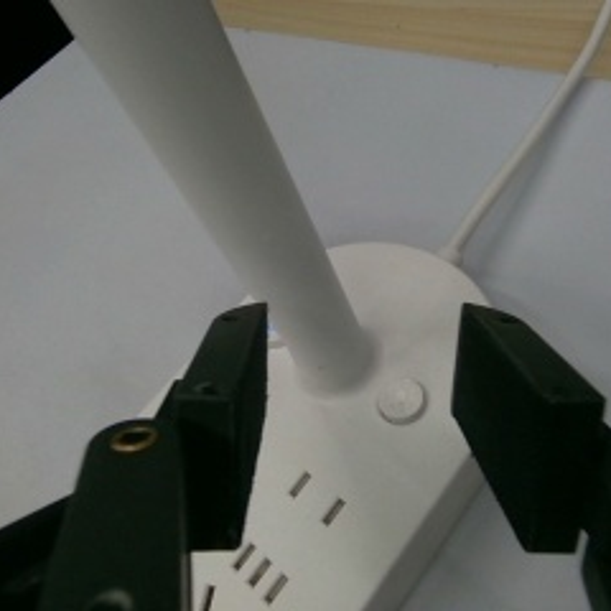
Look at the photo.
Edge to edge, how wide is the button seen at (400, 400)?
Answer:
1.3 cm wide.
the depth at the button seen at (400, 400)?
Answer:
The camera is 16.0 cm from the button seen at (400, 400).
